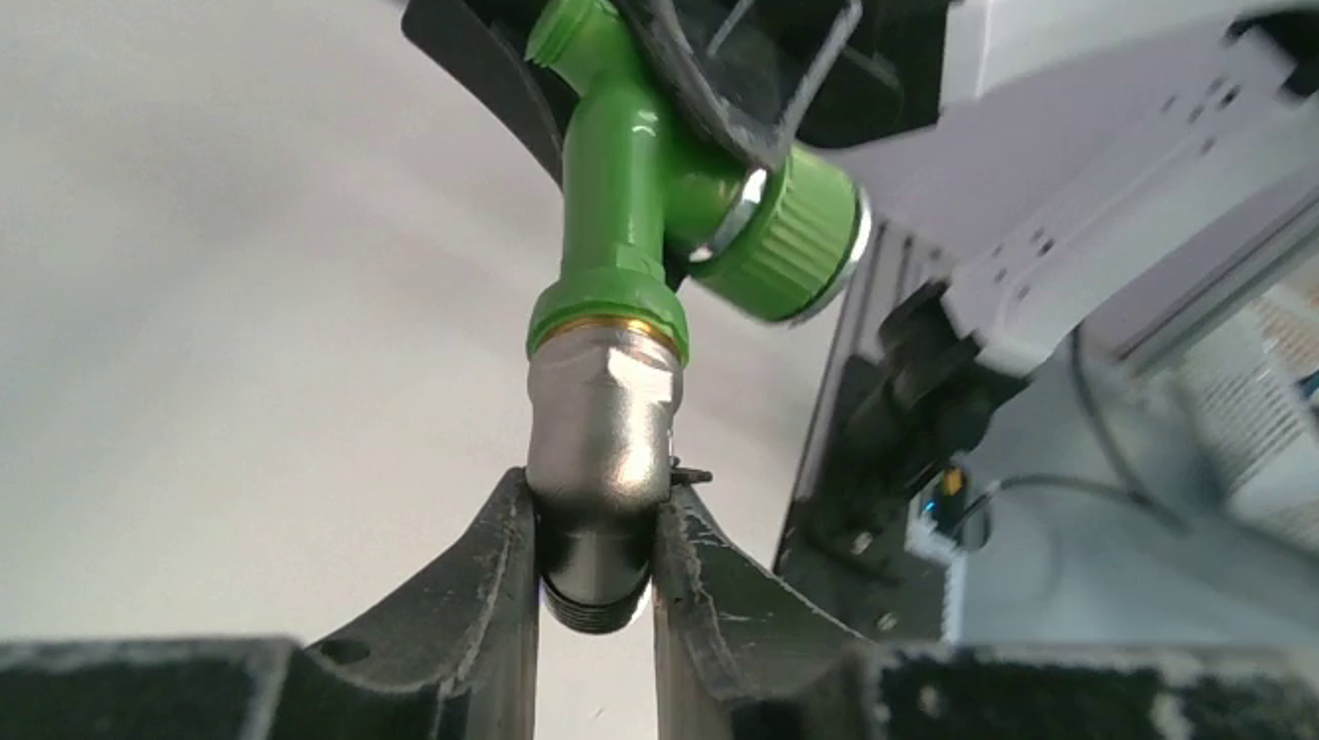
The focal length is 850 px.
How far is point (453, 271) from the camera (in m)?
0.608
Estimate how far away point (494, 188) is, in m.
0.681
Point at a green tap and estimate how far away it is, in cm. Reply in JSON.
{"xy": [619, 168], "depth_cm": 16.3}
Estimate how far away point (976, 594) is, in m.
0.581
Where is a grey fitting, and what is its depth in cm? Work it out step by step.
Location: (605, 415)
Endpoints: (527, 477), (670, 480)
Size in pixels = √((670 − 527)² + (480 − 477)²) = 143 px
Physical size ≈ 2.2 cm
Distance = focal length × physical size ÷ size in pixels = 850 × 2.2 ÷ 143 = 13.1 cm
